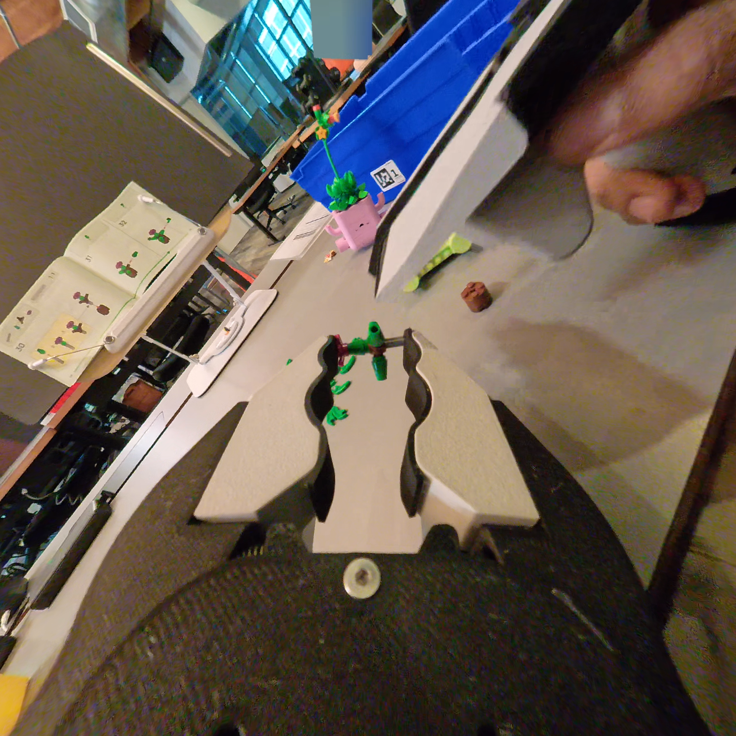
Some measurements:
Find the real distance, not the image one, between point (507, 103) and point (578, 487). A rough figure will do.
Approximately 0.10 m
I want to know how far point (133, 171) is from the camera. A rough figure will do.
Approximately 0.43 m
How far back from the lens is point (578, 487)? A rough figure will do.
Approximately 0.07 m
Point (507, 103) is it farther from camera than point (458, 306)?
Nope
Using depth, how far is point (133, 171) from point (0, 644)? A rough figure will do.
Approximately 0.65 m
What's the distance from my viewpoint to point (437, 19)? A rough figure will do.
Approximately 0.39 m
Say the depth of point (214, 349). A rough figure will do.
Approximately 0.59 m
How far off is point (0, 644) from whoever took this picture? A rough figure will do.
Approximately 0.40 m
